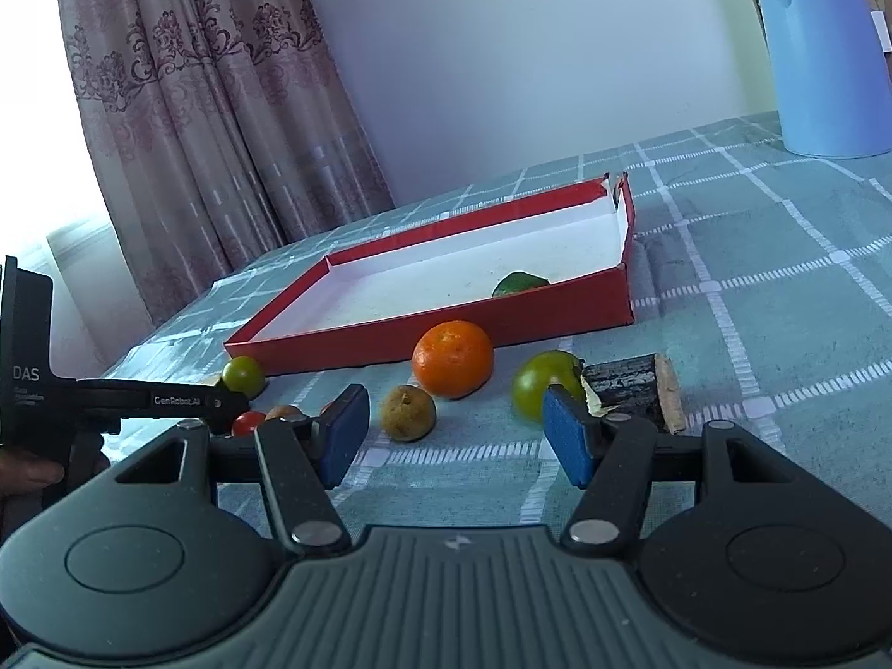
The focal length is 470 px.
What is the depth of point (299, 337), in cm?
32.1
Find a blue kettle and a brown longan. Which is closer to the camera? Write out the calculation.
Blue kettle: at (822, 50), depth: about 31.3 cm
Brown longan: at (408, 414), depth: about 22.0 cm
Compare the depths: 22.0 < 31.3
Answer: brown longan
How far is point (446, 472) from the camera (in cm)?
19.8
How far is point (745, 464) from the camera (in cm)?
7.1
